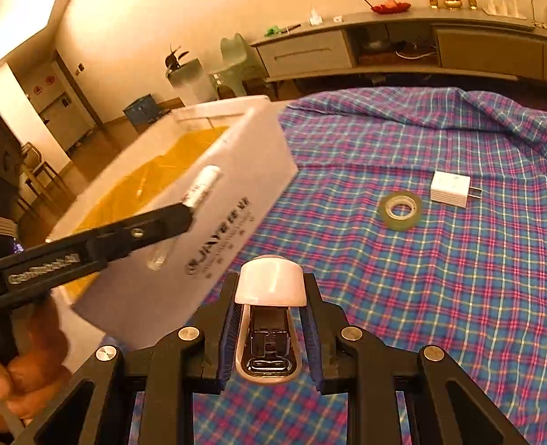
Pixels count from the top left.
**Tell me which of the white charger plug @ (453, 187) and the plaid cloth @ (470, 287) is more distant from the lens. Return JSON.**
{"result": "white charger plug"}

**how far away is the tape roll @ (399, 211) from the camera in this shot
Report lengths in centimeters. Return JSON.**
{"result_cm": 27.1}

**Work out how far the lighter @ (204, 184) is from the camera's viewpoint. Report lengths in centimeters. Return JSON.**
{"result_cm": 17.5}

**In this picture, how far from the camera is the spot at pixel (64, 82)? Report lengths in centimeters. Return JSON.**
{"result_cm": 367.9}

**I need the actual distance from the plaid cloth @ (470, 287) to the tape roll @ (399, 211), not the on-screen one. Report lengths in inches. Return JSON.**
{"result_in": 4.4}

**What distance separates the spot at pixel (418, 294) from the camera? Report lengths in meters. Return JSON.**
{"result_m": 0.207}

